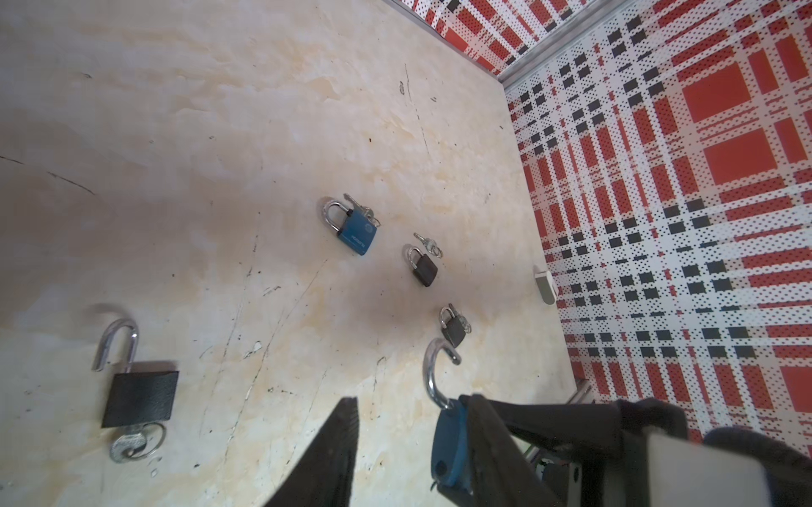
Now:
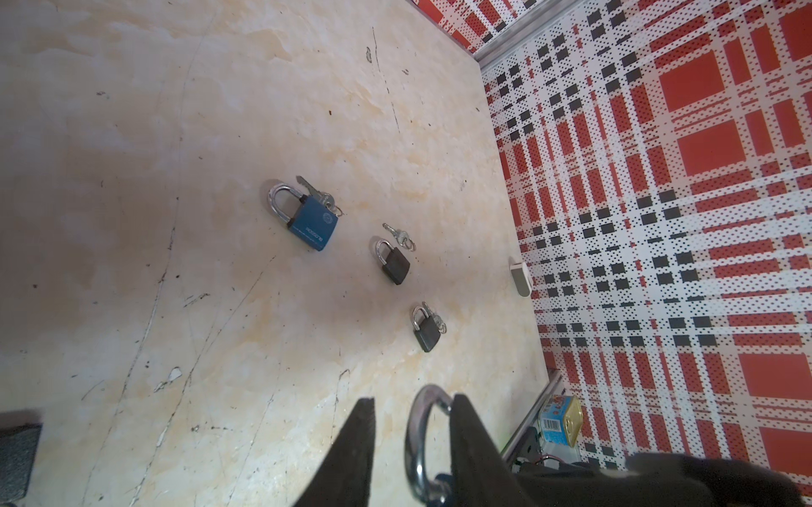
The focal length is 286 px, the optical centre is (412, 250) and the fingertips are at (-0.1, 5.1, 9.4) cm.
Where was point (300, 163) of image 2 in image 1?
[347, 183]
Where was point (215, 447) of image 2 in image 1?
[284, 406]
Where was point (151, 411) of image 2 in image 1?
[242, 372]
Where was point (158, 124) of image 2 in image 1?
[246, 157]
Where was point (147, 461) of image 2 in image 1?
[239, 410]
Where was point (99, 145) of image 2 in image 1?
[210, 174]
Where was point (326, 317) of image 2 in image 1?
[366, 310]
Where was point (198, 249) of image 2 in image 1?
[273, 252]
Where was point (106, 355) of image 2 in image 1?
[213, 327]
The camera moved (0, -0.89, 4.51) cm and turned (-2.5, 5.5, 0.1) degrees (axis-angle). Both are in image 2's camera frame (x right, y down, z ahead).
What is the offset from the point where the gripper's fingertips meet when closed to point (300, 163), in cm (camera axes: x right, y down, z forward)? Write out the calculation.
Match in image 1: (347, 183)
Lens distortion: small
With the camera's turn undone = (347, 183) rotated by (2.5, -5.5, -0.1) degrees = (316, 168)
Parallax in x = 316 − 300 = 16 px
Pixels from centre = 316 − 412 = -96 px
Depth = (focal length × move right − pixels from centre × move ahead) / parallax = (286 × 0 − (-96) × 4.51) / 16 = (0 − (-432.96)) / 16 = 432.96 / 16 = 27.1 cm
Right of the camera ≈ -10.6 cm
Down from the camera ≈ -7.7 cm
Offset = (right, down, depth) − fingertips = (-10.6, -7.7, 27.1) − (-0.1, 5.1, 9.4) = (-10.5, -12.8, 17.7) cm
Between the fingers? no
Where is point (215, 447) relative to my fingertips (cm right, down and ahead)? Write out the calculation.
Match in image 1: (284, 406)
Lens distortion: small
With the camera's turn undone = (284, 406) rotated by (2.5, -5.5, -0.1) degrees = (253, 398)
Parallax in y = 398 − 447 = -49 px
Pixels from centre = 398 − 250 = 148 px
Depth = (focal length × move down − pixels from centre × move ahead) / parallax = (286 × (-0.89) − 148 × 4.51) / (-49) = (-254.54 − 667.48) / (-49) = -922.02 / (-49) = 18.8 cm
Right of the camera ≈ -13.0 cm
Down from the camera ≈ 12.1 cm
Offset = (right, down, depth) − fingertips = (-13.0, 12.1, 18.8) − (-0.1, 5.1, 9.4) = (-12.9, 7.0, 9.4) cm
Between the fingers? no
